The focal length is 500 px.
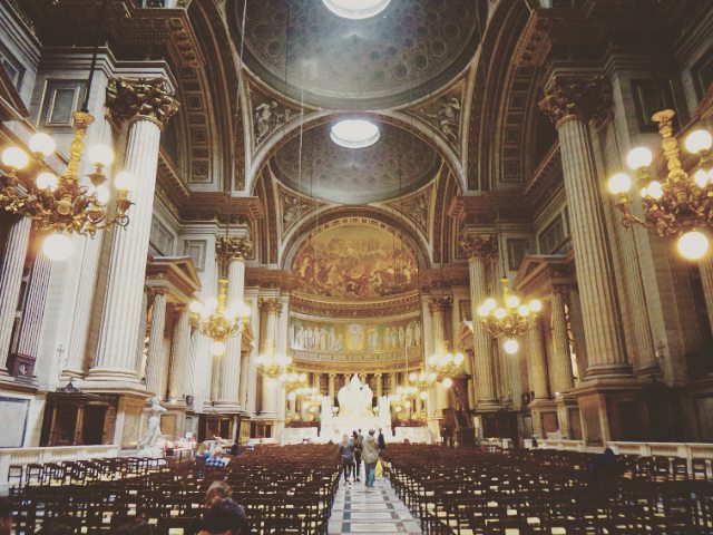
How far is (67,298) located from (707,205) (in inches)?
430

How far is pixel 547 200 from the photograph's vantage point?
61.3 ft

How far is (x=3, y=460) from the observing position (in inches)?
291

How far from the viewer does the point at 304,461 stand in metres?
9.97

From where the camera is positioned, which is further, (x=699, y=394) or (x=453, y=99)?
(x=453, y=99)

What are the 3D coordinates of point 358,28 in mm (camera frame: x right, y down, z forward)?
(78, -11150, 23375)

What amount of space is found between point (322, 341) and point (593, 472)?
3153cm

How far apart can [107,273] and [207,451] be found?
484 cm

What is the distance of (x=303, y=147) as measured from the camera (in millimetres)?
29766

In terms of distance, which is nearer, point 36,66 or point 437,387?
point 36,66

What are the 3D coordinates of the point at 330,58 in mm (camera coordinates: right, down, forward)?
(-1261, -10060, 24125)

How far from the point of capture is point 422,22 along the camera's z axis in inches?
886

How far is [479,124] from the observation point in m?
21.5

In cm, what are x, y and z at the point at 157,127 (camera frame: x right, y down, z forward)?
(-475, -334, 1196)

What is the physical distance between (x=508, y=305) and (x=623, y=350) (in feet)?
10.5

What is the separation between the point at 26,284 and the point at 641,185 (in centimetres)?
1088

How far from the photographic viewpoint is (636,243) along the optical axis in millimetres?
11000

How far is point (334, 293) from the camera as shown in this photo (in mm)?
37938

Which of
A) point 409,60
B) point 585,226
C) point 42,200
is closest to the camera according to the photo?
point 42,200

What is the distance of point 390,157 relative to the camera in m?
31.2

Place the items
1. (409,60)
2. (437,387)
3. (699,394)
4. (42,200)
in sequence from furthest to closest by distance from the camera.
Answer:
(437,387) → (409,60) → (699,394) → (42,200)

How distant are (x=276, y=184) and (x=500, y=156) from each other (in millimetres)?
13773

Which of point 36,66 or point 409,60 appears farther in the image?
point 409,60
